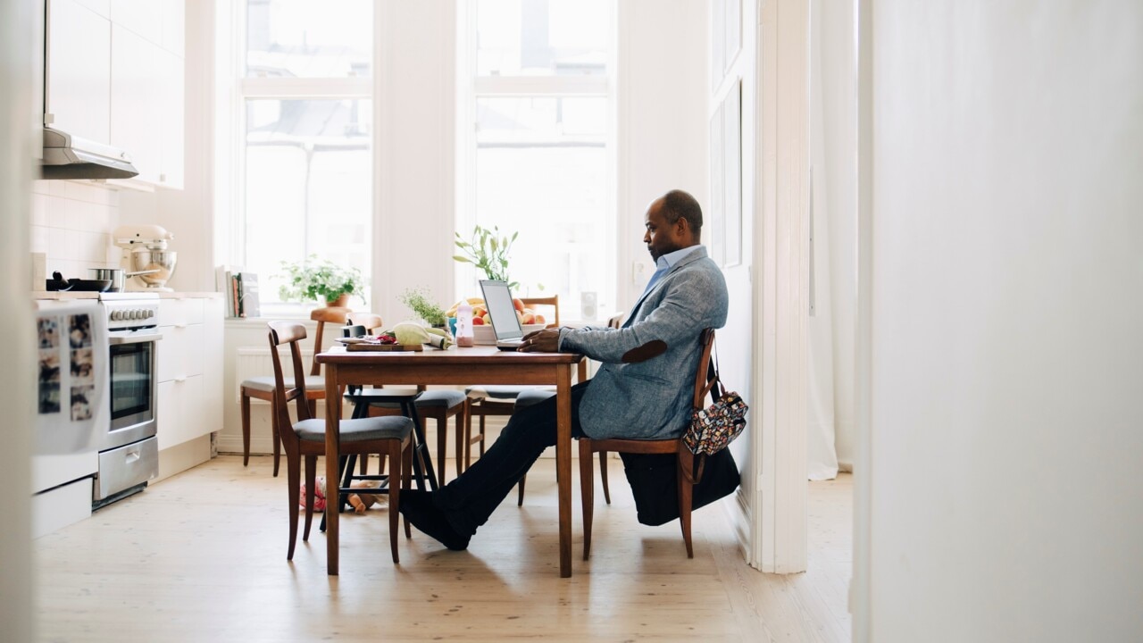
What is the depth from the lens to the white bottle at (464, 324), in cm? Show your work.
Opposite edges: (464, 301), (465, 347)
Physical span across the line of sight ≈ 18.3 cm
Span in the image = √((465 - 464)² + (347 - 301)²) = 46 px
Focal length ≈ 760 px
Depth = focal length × physical span / span in the image = 760 × 18.3 / 46 = 302.3 cm
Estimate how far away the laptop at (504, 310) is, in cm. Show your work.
Opposite edges: (493, 279), (513, 349)
Physical span across the line of sight ≈ 30.8 cm
Span in the image = √((513 - 493)² + (349 - 279)²) = 73 px
Depth = focal length × physical span / span in the image = 760 × 30.8 / 73 = 320.7 cm
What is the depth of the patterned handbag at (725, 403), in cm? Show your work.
Opposite edges: (716, 363), (685, 446)
Physical span across the line of sight ≈ 31.0 cm
Span in the image = √((716 - 685)² + (446 - 363)²) = 89 px
Depth = focal length × physical span / span in the image = 760 × 31.0 / 89 = 264.7 cm
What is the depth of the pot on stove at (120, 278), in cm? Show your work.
Opposite edges: (88, 269), (159, 271)
Physical span across the line of sight ≈ 35.3 cm
Span in the image = √((159 - 88)² + (271 - 269)²) = 71 px
Depth = focal length × physical span / span in the image = 760 × 35.3 / 71 = 377.9 cm
